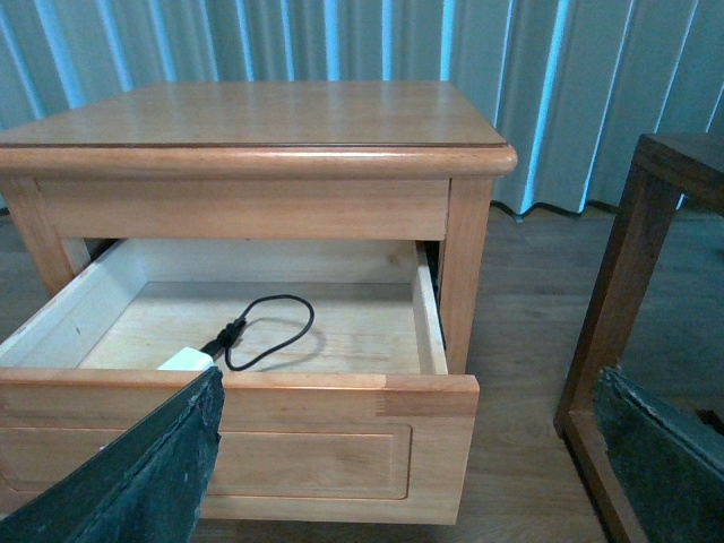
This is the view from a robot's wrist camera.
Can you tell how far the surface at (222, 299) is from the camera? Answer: Its depth is about 53.4 cm.
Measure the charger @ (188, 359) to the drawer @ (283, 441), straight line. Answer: About 16.9 cm.
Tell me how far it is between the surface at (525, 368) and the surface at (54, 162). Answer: The distance is about 77.3 cm.
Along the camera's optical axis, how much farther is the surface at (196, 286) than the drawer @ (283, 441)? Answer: Looks like 26.2 cm.
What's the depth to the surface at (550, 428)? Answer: Approximately 72.0 cm.
